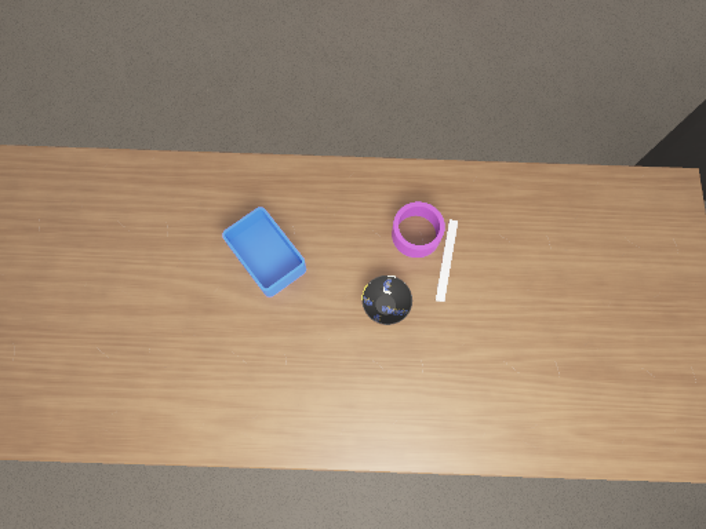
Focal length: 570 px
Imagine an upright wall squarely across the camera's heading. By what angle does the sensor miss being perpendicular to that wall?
about 17°
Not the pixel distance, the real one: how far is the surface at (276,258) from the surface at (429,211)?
about 298 mm
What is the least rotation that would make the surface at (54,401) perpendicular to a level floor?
about 90°
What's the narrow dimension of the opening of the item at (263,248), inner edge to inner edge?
about 83 mm
